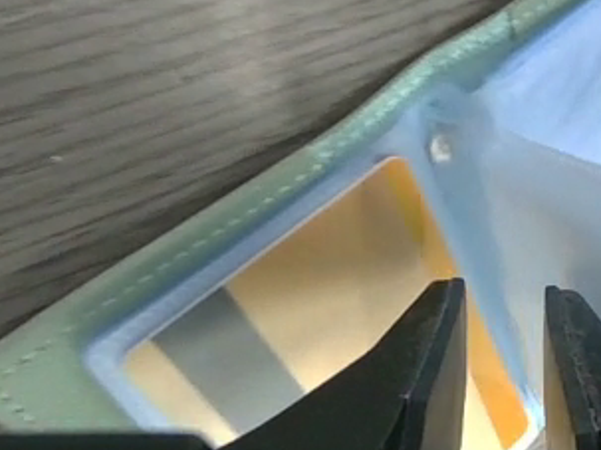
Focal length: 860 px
The range from the camera to the spot at pixel (x=110, y=0) is 0.12 metres.
The range from the camera to the spot at pixel (x=276, y=318) is 0.15 metres.
In camera coordinates, the gold card @ (x=310, y=294) has a depth of 0.15 metres.
Looking at the spot at pixel (x=22, y=72) and the spot at pixel (x=530, y=169), the one further back is the spot at pixel (x=530, y=169).
For the spot at pixel (x=244, y=36) versus the spot at pixel (x=369, y=334), the deeper object is the spot at pixel (x=369, y=334).
Seen from the camera, the spot at pixel (x=528, y=127) lies at a depth of 0.16 metres.
The distance separating the gold card @ (x=310, y=294) and the spot at pixel (x=110, y=0) is roughly 0.06 metres.
